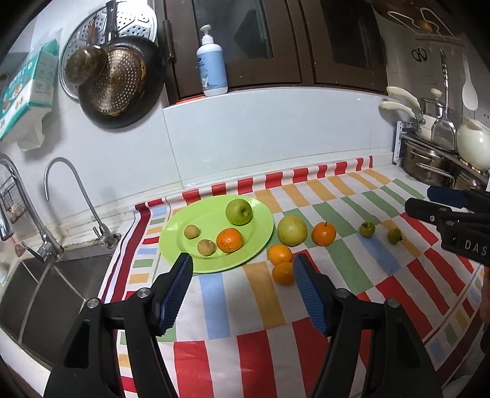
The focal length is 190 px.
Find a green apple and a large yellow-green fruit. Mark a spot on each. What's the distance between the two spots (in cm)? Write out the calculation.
Green apple: at (239, 213), depth ≈ 34.0 cm
Large yellow-green fruit: at (291, 228), depth ≈ 28.2 cm
Offset across the image ≈ 8.5 cm
Depth offset = 34.0 − 28.2 = 5.8 cm
Total distance = √(offset across the image² + depth offset²) = √(8.5² + 5.8²) = 10.3 cm
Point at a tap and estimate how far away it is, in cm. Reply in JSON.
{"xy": [104, 234], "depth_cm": 36.8}
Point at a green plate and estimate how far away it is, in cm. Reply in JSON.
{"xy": [206, 213], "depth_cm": 40.8}
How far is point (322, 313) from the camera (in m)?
0.065
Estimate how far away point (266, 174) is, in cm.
46.1
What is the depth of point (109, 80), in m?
0.246
